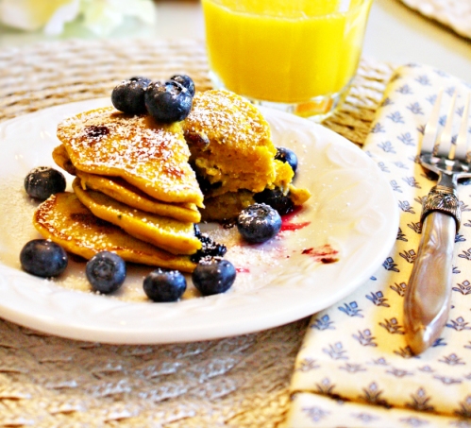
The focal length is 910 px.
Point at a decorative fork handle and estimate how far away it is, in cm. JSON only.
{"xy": [432, 271], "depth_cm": 30.9}
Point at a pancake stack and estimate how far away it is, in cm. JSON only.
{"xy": [159, 179], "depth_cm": 32.4}
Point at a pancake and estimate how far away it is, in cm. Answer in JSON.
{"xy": [97, 235], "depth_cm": 32.8}
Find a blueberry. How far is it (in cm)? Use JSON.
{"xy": [43, 258], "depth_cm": 30.9}
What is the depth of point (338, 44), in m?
0.434
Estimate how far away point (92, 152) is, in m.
0.337
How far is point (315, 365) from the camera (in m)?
0.282
